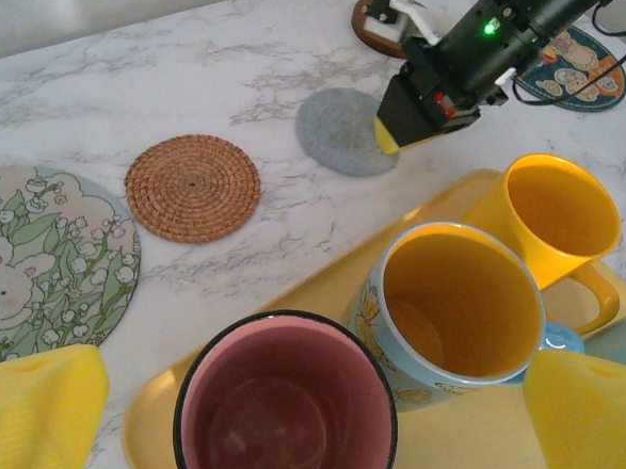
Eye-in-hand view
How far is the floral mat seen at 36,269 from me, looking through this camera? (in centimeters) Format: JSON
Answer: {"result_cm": 29.0}
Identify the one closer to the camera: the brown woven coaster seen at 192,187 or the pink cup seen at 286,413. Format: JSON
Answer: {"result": "pink cup"}
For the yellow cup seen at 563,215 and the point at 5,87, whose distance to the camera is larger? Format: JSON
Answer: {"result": "point at 5,87"}
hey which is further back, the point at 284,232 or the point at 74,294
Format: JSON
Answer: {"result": "point at 284,232"}
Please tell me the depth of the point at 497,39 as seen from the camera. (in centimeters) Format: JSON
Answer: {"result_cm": 27.9}
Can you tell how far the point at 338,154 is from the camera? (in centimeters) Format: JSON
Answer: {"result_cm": 38.4}
